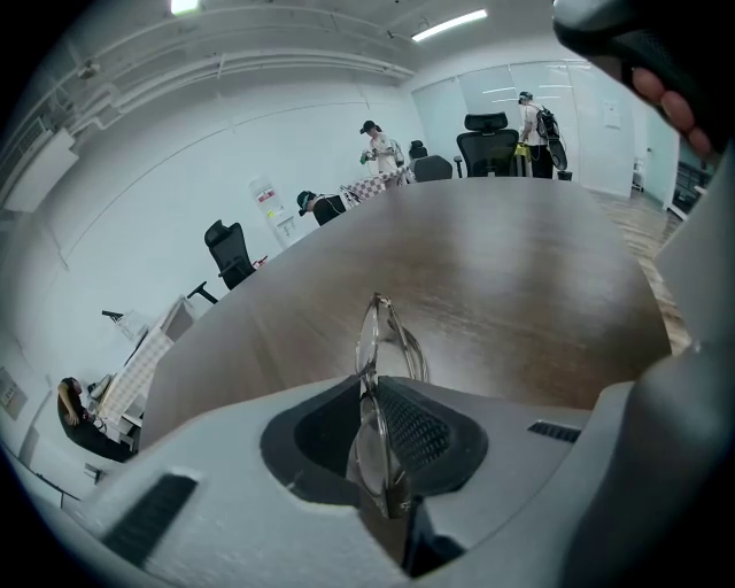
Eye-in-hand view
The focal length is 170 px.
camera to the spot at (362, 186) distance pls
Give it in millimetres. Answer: 2073 mm
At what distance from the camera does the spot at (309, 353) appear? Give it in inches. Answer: 7.2 in
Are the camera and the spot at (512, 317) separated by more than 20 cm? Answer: No
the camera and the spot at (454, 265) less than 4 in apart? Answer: No
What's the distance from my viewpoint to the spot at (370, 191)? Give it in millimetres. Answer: 2042 mm
